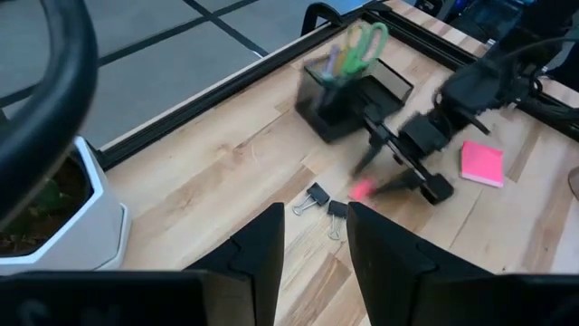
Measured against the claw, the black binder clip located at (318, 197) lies right.
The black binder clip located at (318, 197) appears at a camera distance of 452 mm.
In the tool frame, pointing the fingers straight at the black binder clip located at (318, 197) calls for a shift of 31 mm to the right and 145 mm down.
